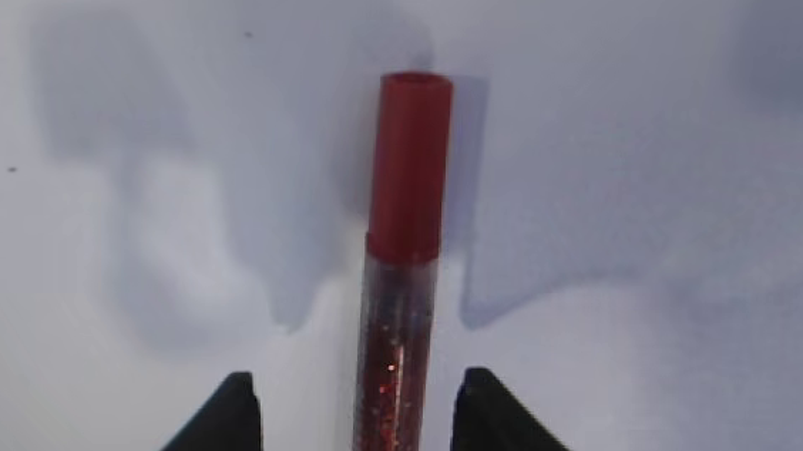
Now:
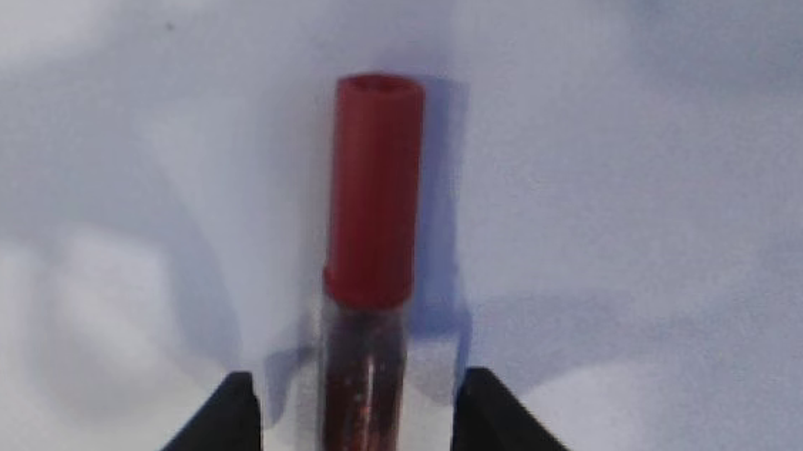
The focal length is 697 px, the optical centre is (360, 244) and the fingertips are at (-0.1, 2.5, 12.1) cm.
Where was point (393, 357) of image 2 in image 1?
[424, 307]
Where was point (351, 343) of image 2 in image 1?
[388, 294]
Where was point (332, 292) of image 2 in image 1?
[373, 250]
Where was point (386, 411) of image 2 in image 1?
[417, 355]
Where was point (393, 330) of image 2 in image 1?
[424, 284]
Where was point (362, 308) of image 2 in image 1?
[398, 264]
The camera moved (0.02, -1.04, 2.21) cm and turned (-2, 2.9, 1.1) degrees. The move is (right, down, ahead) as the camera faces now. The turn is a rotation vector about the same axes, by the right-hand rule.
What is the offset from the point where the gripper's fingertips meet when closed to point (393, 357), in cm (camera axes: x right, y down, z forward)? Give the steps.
Match in image 1: (424, 307)
Lens distortion: small
Without the rotation = (424, 307) rotated by (2, -2.9, -1.1) degrees = (389, 281)
Disparity in y = 281 - 357 = -76 px
Pixels from centre = 281 - 244 = 37 px
Depth = (focal length * move down - pixels from centre * move ahead) / disparity = (697 * (-1.04) - 37 * 2.21) / (-76) = (-724.88 - 81.77) / (-76) = -806.65 / (-76) = 10.6 cm
Right of the camera = (x - centre x) * depth / focal length = (393 - 360) * 10.6 / 697 = 0.5 cm
Down from the camera = (y - centre y) * depth / focal length = (357 - 244) * 10.6 / 697 = 1.7 cm
Offset = (right, down, depth) - fingertips = (0.5, 1.7, 10.6) - (-0.1, 2.5, 12.1) = (0.6, -0.8, -1.5) cm
Between the fingers? maybe
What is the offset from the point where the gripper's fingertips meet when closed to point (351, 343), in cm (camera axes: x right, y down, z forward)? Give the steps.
Match in image 1: (388, 294)
Lens distortion: small
Without the rotation = (388, 294) rotated by (2, -2.9, -1.1) degrees = (353, 269)
Disparity in y = 269 - 343 = -74 px
Pixels from centre = 269 - 244 = 25 px
Depth = (focal length * move down - pixels from centre * move ahead) / disparity = (697 * (-1.04) - 25 * 2.21) / (-74) = (-724.88 - 55.25) / (-74) = -780.13 / (-74) = 10.5 cm
Right of the camera = (x - centre x) * depth / focal length = (351 - 360) * 10.5 / 697 = -0.1 cm
Down from the camera = (y - centre y) * depth / focal length = (343 - 244) * 10.5 / 697 = 1.5 cm
Offset = (right, down, depth) - fingertips = (-0.1, 1.5, 10.5) - (-0.1, 2.5, 12.1) = (0.0, -1.0, -1.6) cm
Between the fingers? maybe
